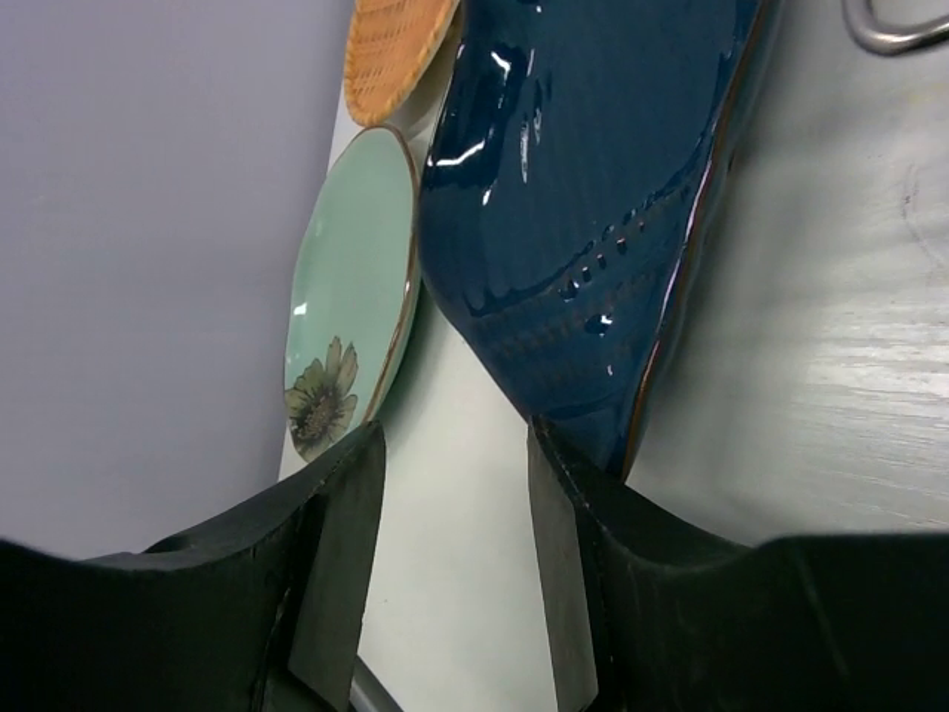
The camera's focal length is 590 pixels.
Looking at this image, if the gripper moves 180 mm forward, will the fingertips stop short of the flower design? Answer yes or no.
Answer:
No.
Say whether the teal plate located at (353,297) appears up or down from the orange woven plate located at (396,36) in the image.
Answer:
Down.
Measured from the camera's view, what's the offset of the flower design located at (321,408) from the orange woven plate located at (396,36) in left/right, up/down and forward/back? Give it in millimeters. Roughly is fine.
Answer:
47 mm left, 236 mm down and 2 mm back.
As pictured, are the gripper fingers to the right or the left of the teal plate located at (353,297)?
Answer:
Right.
